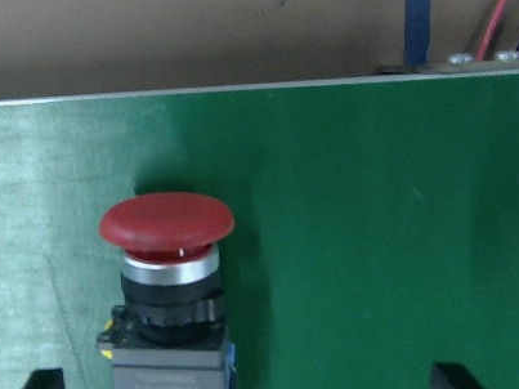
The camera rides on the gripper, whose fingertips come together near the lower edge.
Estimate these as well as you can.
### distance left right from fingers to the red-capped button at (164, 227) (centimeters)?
2.2 cm left

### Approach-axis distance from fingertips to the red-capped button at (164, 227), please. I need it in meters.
0.018 m

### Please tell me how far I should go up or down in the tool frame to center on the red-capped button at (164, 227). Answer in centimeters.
3.7 cm up

